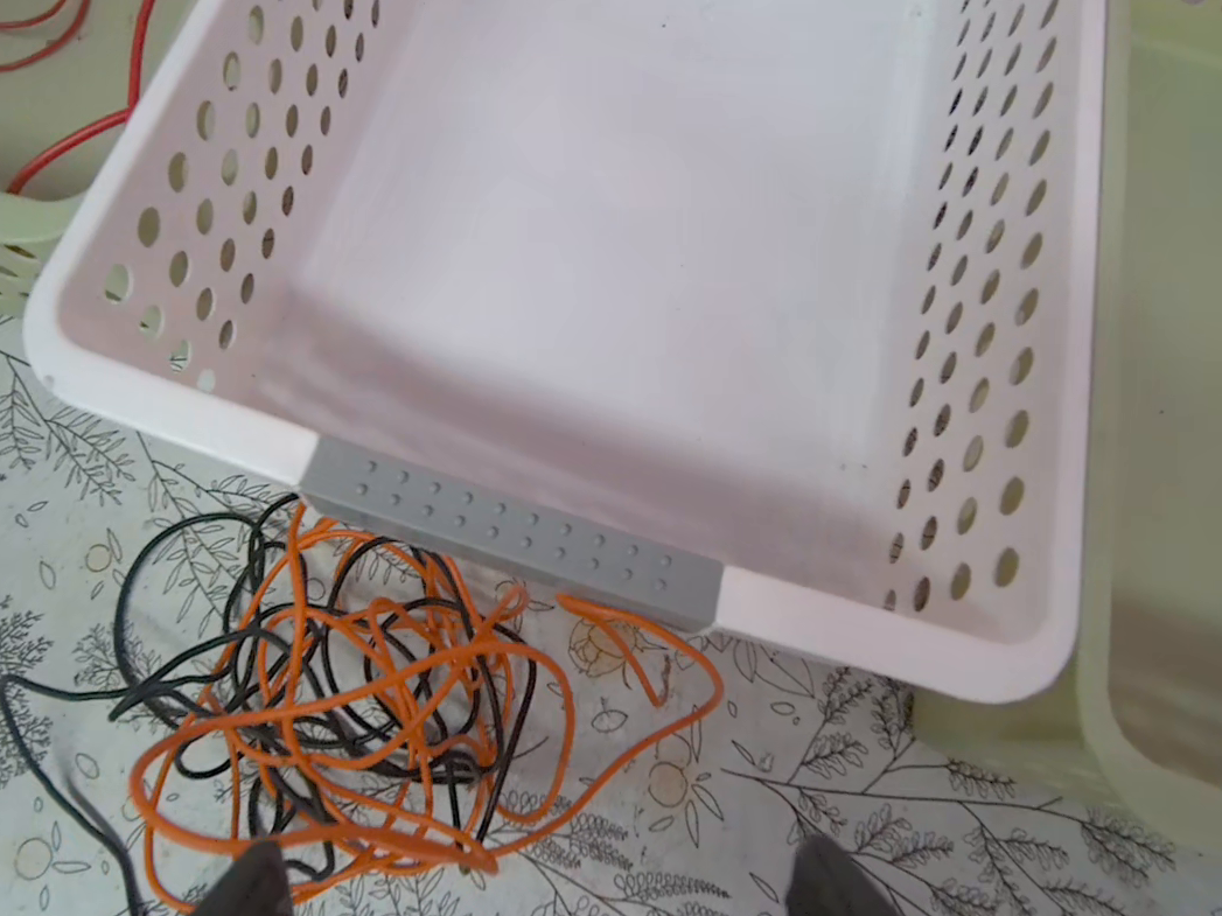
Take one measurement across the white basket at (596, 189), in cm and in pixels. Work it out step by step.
True size: about 21.6 cm
Opposite edges: (95, 185), (1095, 233)
Apparent size = sqrt((1095 - 95)^2 + (233 - 185)^2) = 1001 px
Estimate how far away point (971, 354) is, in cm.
20.1
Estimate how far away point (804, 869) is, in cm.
9.1
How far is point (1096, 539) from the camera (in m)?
0.149
